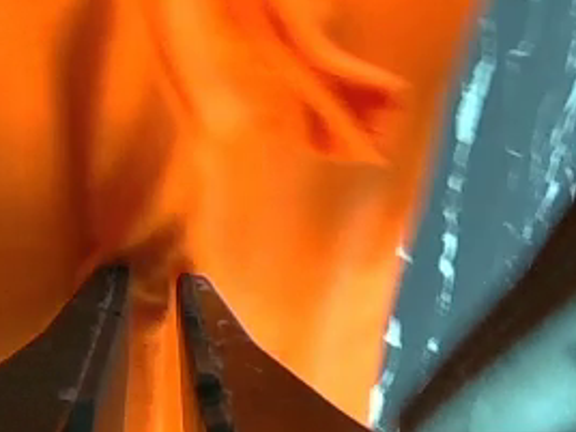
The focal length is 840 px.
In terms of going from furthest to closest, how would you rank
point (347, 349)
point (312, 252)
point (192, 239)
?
1. point (347, 349)
2. point (312, 252)
3. point (192, 239)

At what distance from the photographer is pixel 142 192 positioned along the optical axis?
13.9 cm

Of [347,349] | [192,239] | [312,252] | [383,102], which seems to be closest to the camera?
[192,239]

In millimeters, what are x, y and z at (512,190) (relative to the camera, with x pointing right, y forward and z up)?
(89, 355, 11)

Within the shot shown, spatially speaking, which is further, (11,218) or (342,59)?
(342,59)

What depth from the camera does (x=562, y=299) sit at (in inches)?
6.38

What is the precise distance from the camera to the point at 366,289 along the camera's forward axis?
0.227m

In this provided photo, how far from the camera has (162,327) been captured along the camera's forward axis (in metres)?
0.156

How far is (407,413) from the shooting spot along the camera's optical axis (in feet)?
0.561

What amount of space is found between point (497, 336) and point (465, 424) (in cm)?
1.8

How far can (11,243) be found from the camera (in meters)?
0.122

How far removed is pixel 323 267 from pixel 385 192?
25 millimetres

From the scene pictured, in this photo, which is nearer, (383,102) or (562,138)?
(383,102)

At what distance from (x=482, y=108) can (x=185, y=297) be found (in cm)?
19.2

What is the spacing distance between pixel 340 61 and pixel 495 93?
0.153m

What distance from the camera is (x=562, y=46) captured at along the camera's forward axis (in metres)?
0.348

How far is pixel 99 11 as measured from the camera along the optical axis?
12.1 centimetres

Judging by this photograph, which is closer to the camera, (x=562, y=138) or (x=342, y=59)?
(x=342, y=59)

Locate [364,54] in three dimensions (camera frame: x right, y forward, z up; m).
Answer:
(0.016, 0.183, 0.035)

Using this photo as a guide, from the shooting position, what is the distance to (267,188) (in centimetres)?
17.4

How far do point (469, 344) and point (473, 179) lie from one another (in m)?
0.152

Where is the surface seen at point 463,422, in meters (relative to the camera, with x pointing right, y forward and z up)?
(0.031, 0.159, -0.037)

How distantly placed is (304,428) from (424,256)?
0.721ft
